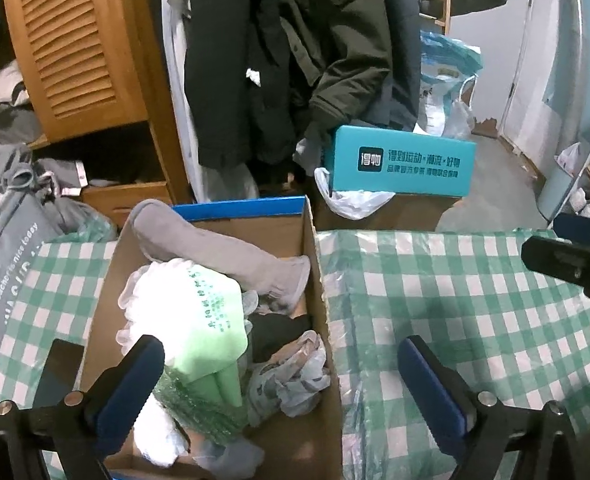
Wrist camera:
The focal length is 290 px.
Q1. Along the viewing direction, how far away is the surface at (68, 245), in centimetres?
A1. 41.4 cm

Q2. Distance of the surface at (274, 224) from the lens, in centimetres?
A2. 35.8 cm

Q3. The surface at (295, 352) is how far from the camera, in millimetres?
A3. 242 mm

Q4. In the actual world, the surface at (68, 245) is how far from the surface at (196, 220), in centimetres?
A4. 30.7 cm

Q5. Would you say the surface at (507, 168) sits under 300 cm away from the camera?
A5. yes

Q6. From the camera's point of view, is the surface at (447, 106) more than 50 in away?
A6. no

